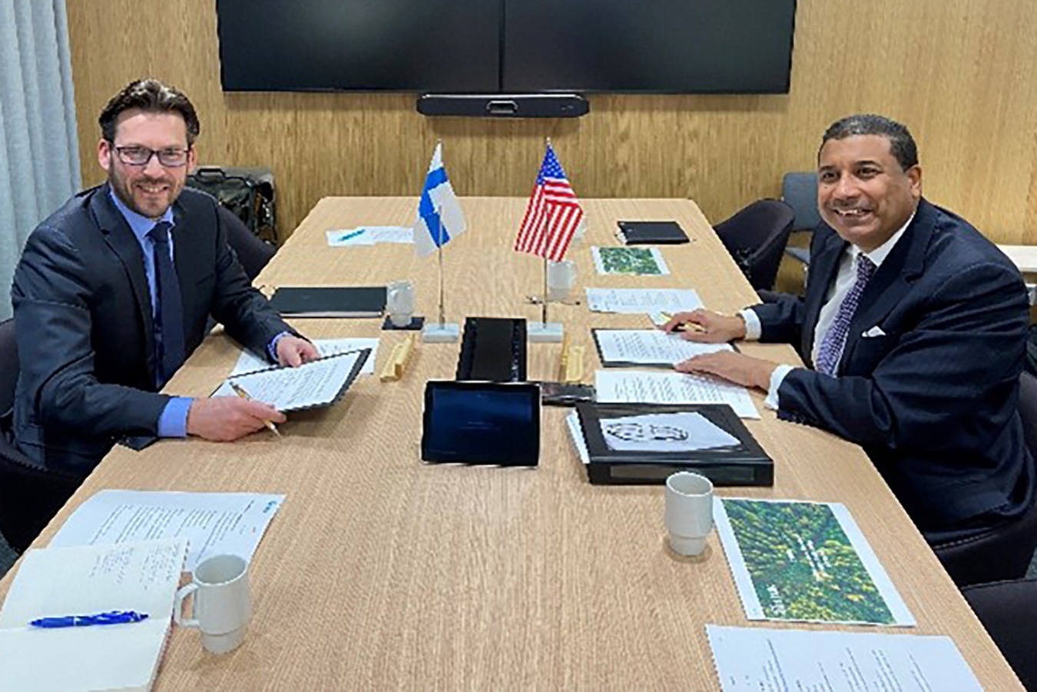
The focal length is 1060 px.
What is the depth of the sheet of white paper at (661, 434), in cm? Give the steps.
Edges: (606, 443), (733, 435)
Real size ≈ 23.2 cm
Size in the image = sqrt((733 - 606)^2 + (443 - 435)^2) = 127 px
Depth = focal length * real size / size in the image = 1060 * 23.2 / 127 = 193.6 cm
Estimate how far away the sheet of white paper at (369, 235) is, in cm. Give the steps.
Edges: (325, 237), (413, 234)
Real size ≈ 29.5 cm
Size in the image = sqrt((413 - 325)^2 + (237 - 234)^2) = 88 px
Depth = focal length * real size / size in the image = 1060 * 29.5 / 88 = 355.3 cm
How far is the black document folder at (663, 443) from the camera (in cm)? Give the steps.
Edges: (584, 445), (763, 448)
Real size ≈ 30.6 cm
Size in the image = sqrt((763 - 584)^2 + (448 - 445)^2) = 179 px
Depth = focal length * real size / size in the image = 1060 * 30.6 / 179 = 181.2 cm
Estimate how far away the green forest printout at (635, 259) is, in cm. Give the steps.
Edges: (593, 261), (664, 261)
Real size ≈ 22.2 cm
Size in the image = 664 - 593 = 71 px
Depth = focal length * real size / size in the image = 1060 * 22.2 / 71 = 331.4 cm
